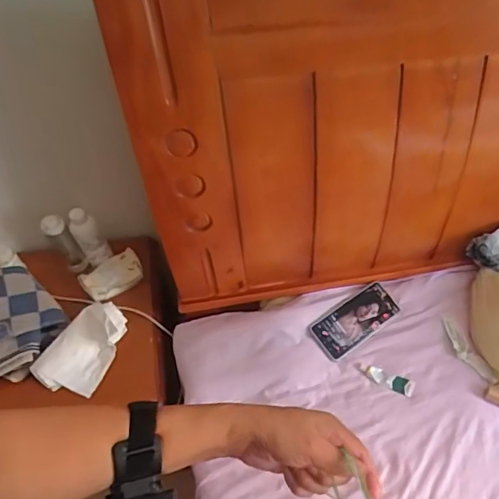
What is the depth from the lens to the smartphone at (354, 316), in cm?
85.2
